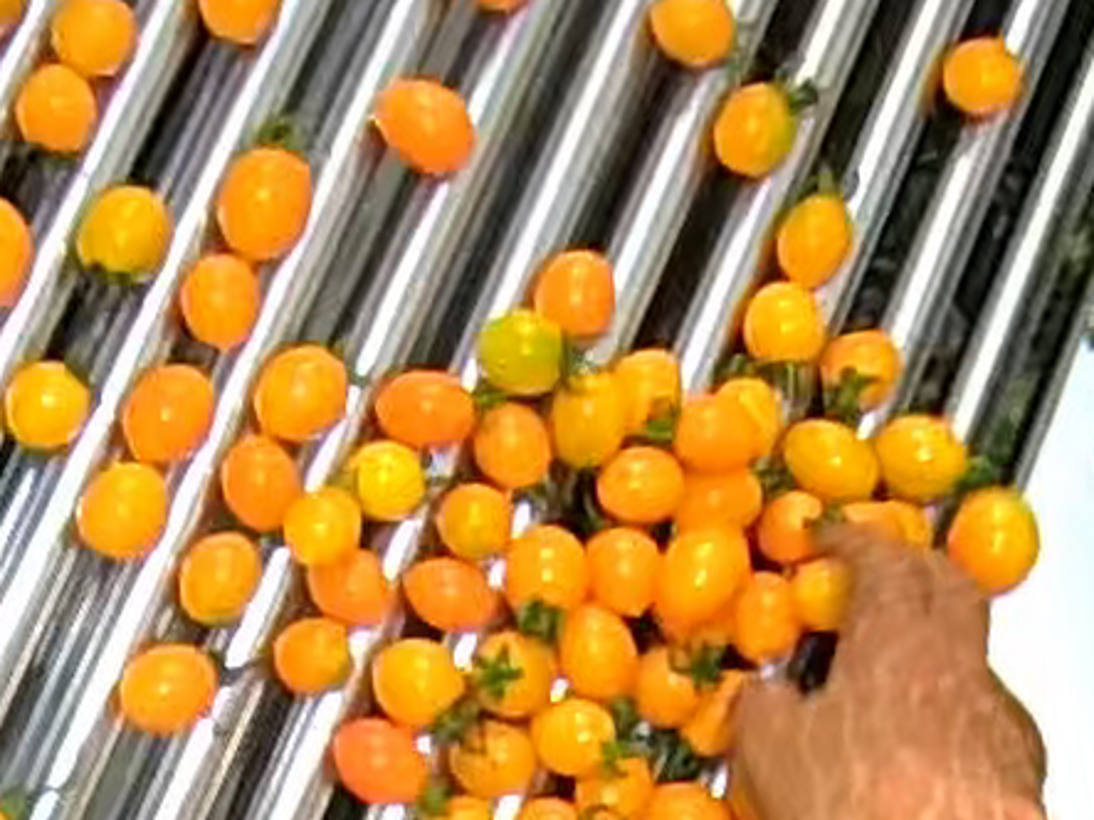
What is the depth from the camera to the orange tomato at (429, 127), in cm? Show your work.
Edge pixels: (372, 127), (474, 127)
Physical span across the view ~ 3.0 cm
Span in the image = 474 - 372 = 102 px
Focal length ~ 1910 px
Distance from the camera = focal length * physical span / span in the image = 1910 * 3.0 / 102 = 56.2 cm
